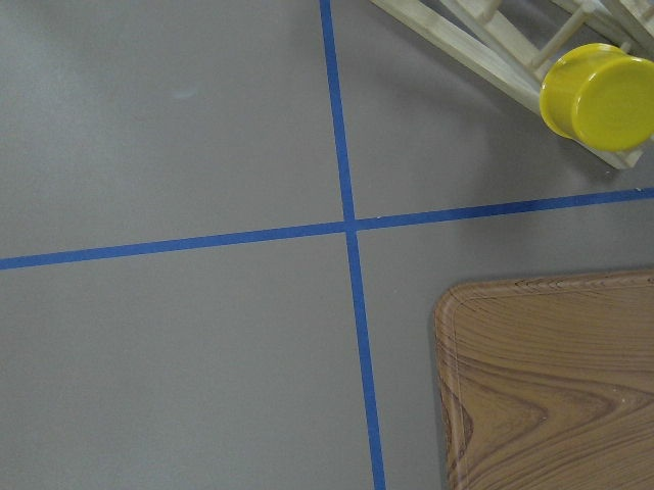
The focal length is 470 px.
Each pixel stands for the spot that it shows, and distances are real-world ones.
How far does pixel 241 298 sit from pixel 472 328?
205mm

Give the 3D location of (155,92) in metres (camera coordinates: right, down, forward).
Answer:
(-0.161, -0.146, 0.447)

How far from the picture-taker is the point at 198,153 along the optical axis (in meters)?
0.442

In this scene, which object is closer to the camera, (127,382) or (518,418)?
(518,418)

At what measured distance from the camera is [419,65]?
0.444 m

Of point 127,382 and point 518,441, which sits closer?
point 518,441

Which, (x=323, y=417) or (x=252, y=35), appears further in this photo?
(x=252, y=35)

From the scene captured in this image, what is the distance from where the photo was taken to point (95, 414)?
0.426 m

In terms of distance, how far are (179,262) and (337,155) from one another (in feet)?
0.577

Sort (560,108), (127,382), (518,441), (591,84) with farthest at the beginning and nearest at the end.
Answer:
(127,382) → (518,441) → (560,108) → (591,84)

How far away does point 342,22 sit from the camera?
1.472 ft

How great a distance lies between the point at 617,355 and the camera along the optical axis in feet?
1.325

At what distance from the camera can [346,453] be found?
418 millimetres

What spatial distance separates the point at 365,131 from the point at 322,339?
19.5cm

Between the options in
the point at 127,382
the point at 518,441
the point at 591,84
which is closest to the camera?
the point at 591,84

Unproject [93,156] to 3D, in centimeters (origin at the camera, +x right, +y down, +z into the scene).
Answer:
(-21.9, -8.5, 44.4)

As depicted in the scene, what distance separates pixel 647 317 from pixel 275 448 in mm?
342

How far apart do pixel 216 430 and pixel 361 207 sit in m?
0.239

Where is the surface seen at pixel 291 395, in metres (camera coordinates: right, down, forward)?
(-0.031, 0.133, 0.423)

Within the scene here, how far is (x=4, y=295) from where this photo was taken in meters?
0.436

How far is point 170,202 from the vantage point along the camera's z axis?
439 millimetres

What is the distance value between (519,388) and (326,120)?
0.957ft

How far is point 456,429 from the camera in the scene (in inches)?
15.85
